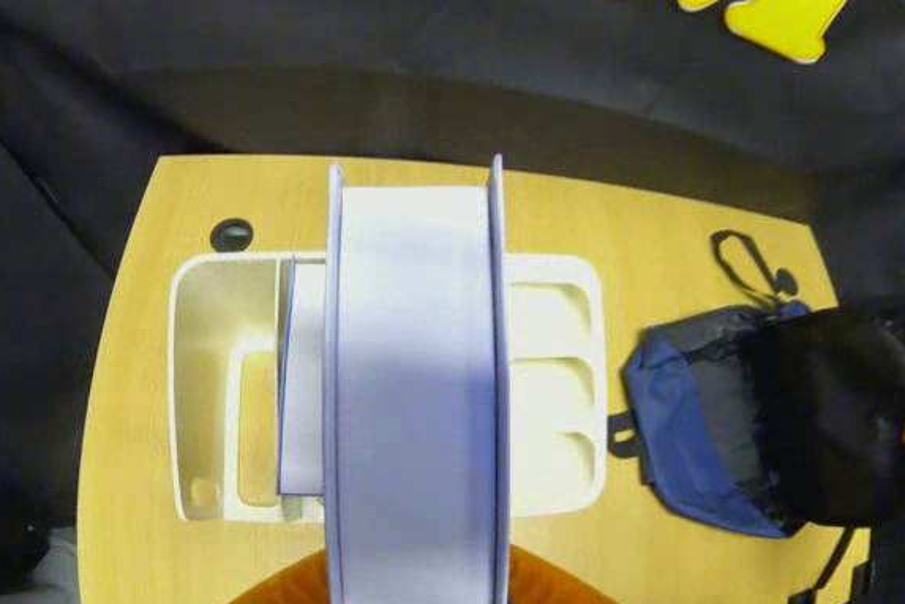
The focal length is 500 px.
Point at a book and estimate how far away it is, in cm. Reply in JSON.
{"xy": [416, 456], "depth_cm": 10.3}
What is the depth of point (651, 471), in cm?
46.5
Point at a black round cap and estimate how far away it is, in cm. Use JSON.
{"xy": [231, 231], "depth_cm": 55.2}
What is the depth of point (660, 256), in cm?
58.5
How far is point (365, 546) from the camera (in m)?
0.099
